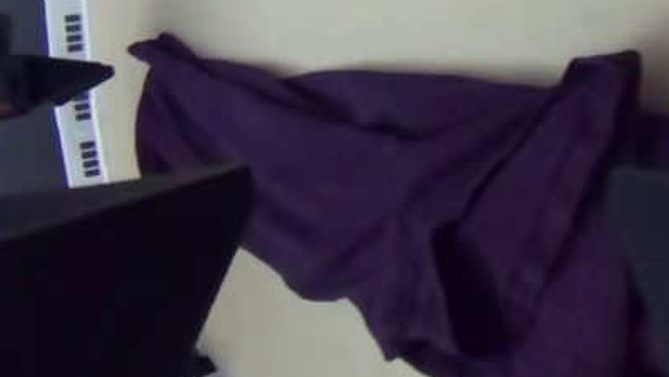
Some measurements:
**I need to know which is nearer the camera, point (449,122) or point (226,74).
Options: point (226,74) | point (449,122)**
point (449,122)

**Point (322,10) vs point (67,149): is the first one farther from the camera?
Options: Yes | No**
No

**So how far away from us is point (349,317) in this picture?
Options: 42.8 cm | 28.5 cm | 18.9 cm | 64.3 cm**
42.8 cm

